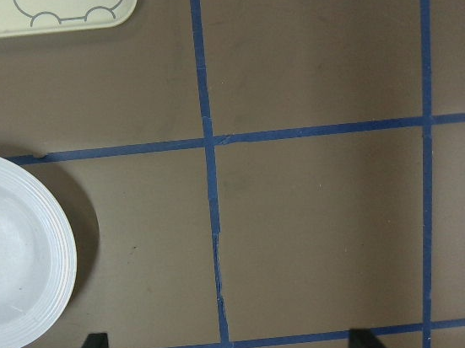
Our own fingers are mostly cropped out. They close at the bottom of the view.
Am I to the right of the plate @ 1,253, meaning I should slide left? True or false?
true
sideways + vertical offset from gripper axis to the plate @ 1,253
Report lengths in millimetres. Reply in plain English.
Go 231 mm left and 29 mm down.
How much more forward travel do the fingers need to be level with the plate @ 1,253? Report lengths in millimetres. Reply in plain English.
Around 273 mm forward.
